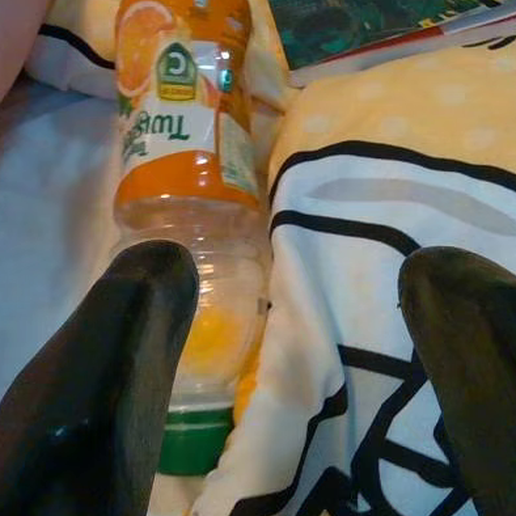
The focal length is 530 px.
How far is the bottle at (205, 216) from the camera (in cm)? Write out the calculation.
Actual size ~ 5.2 cm
Opposite edges: (117, 223), (261, 213)
Size in pixels = sqrt((261 - 117)**2 + (223 - 213)**2) = 144 px
Depth = focal length * actual size / size in pixels = 530 * 5.2 / 144 = 19.1 cm
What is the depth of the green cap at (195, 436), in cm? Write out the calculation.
Actual size ~ 1.9 cm
Opposite edges: (195, 410), (195, 474)
Size in pixels = 474 - 410 = 64 px
Depth = focal length * actual size / size in pixels = 530 * 1.9 / 64 = 15.7 cm
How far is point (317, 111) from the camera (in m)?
0.221
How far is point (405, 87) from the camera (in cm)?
22.0
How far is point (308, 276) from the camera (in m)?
0.178
